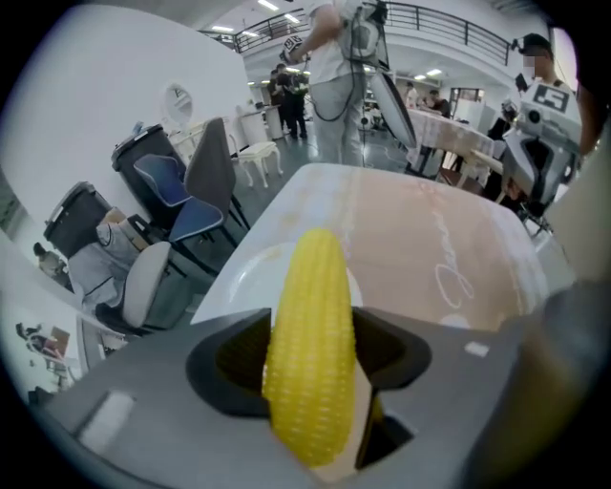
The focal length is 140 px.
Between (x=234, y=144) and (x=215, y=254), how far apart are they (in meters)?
2.220

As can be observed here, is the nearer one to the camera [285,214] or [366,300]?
[366,300]

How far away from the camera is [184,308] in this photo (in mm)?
772

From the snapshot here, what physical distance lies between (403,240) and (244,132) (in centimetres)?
343.5

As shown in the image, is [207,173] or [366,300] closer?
[366,300]

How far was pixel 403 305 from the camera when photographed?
129mm

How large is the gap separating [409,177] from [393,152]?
2691mm

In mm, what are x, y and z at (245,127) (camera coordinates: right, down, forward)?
(-1214, -2242, 2302)

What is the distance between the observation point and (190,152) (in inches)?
51.30

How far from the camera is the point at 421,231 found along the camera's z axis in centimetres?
18.5

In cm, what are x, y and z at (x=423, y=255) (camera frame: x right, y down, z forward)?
(15.6, 2.1, 16.1)

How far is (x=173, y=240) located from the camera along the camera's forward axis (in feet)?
1.915

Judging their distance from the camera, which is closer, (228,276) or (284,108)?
(228,276)

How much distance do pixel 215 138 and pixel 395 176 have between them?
0.617 m

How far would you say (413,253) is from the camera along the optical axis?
0.540 feet

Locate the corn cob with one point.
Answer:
(307, 297)

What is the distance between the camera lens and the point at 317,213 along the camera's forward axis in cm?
22.4

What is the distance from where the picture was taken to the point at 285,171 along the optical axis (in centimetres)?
185.9
